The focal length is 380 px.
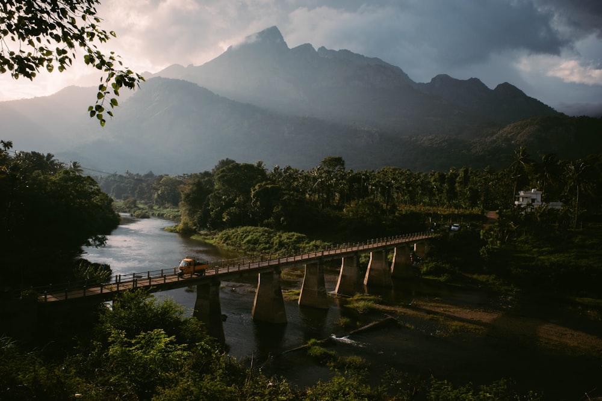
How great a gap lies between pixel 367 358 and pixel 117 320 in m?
22.4

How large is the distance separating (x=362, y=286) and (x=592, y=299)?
34119mm

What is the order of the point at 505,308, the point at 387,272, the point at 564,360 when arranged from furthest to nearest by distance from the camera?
1. the point at 387,272
2. the point at 505,308
3. the point at 564,360

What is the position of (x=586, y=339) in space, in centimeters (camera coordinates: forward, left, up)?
(4191, -3179, -1557)

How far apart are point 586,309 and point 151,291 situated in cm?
5726

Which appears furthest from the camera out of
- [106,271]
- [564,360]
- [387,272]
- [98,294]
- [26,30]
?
[387,272]

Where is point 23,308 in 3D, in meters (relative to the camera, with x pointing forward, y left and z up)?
(24.95, 18.45, -7.16)

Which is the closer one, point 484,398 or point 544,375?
point 484,398

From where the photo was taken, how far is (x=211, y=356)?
23.2 metres

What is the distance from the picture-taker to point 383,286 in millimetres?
63094

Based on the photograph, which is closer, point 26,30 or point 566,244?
point 26,30

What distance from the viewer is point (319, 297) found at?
163 feet

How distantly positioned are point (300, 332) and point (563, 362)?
25653 mm

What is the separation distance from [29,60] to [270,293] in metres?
38.0

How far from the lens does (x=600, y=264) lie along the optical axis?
61.4 metres

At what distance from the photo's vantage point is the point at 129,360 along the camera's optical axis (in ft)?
52.0

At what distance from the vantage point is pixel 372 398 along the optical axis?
24.0 meters

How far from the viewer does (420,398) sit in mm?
28000

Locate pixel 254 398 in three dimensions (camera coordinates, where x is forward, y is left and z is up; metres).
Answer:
(16.80, 2.06, -8.88)

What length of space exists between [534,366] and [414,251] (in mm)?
44437

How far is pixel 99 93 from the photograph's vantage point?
7.10m

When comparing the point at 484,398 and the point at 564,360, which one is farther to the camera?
the point at 564,360

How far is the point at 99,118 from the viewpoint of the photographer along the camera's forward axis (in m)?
6.68
